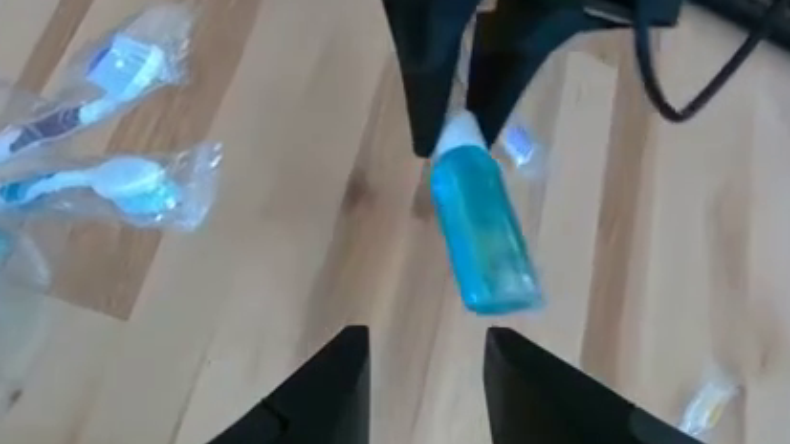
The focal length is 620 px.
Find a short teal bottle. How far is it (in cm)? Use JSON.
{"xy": [486, 244], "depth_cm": 23.6}
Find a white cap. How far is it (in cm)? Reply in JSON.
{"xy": [460, 131], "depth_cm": 26.5}
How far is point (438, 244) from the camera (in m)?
0.385
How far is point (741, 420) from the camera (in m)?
0.414
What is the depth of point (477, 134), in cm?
26.8
